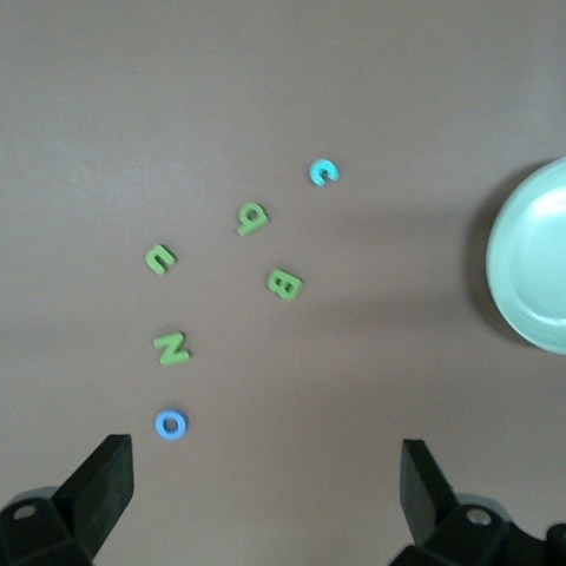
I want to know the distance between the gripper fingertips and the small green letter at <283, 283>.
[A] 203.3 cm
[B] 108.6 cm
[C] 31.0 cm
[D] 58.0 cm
C
